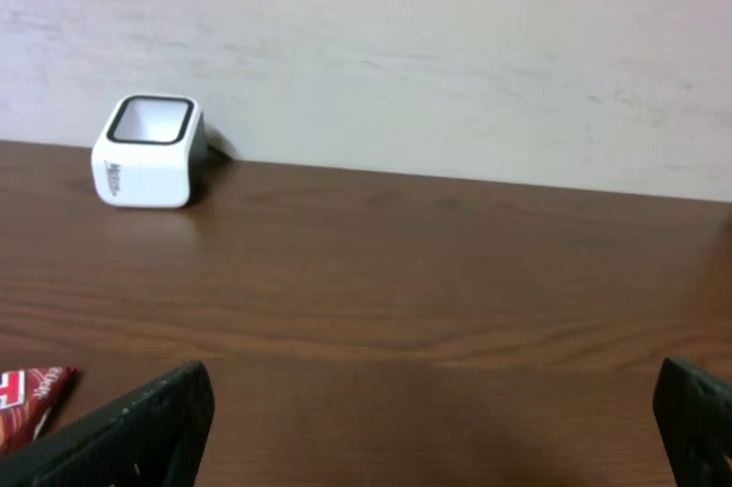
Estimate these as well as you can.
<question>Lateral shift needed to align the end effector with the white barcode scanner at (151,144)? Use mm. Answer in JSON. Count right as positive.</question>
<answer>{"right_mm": -270}</answer>
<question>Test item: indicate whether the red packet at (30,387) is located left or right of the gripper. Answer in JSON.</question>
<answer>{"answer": "left"}</answer>
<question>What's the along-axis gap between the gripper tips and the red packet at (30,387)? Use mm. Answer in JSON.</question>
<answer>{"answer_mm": 112}</answer>
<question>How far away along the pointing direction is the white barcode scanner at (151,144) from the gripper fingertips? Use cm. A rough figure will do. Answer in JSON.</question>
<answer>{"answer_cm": 35}</answer>
